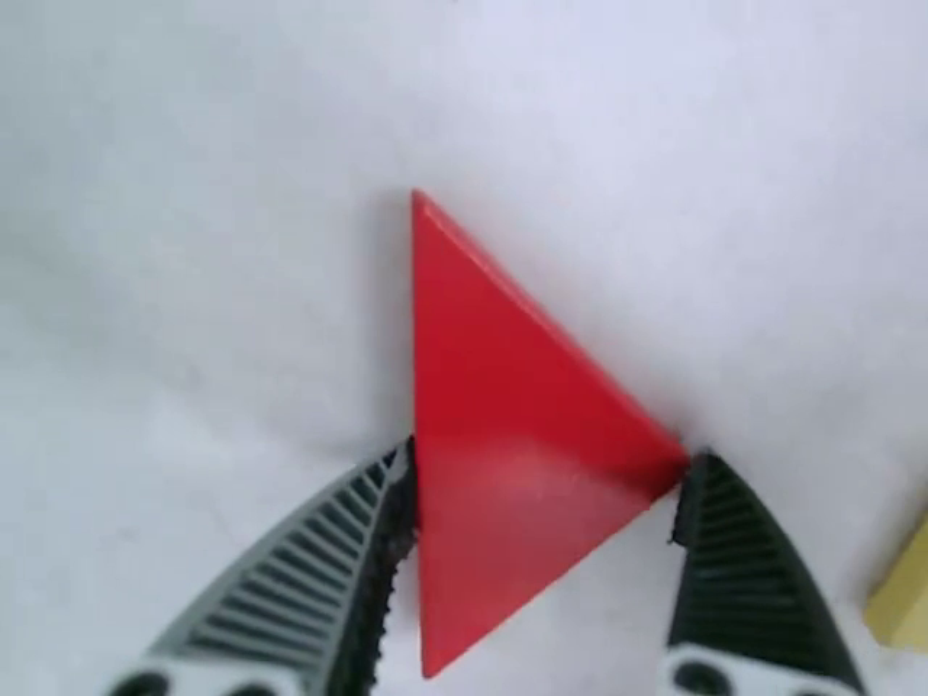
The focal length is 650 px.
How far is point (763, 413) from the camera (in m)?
0.119
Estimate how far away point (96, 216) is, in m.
0.102
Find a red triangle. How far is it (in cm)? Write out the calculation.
Position in the image: (540, 460)
Endpoints: (416, 434), (659, 427)
Apparent size = √((659 - 416)² + (434 - 427)²) = 243 px
Real size ≈ 4.2 cm
Distance from the camera = focal length × real size / apparent size = 650 × 4.2 / 243 = 11.2 cm
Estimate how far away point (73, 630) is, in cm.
14.3
